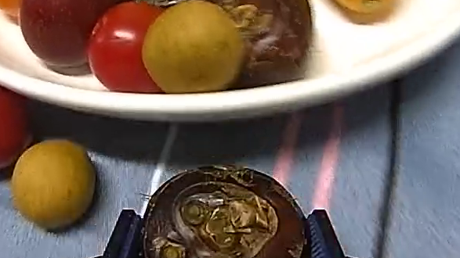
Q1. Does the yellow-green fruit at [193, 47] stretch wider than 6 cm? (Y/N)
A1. N

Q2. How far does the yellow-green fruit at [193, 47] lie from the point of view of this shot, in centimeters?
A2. 11.6 cm

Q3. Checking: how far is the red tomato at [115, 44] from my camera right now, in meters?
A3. 0.135 m

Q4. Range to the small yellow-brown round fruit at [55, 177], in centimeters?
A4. 12.8 cm

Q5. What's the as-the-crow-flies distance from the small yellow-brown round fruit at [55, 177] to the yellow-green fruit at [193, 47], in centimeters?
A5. 5.4 cm

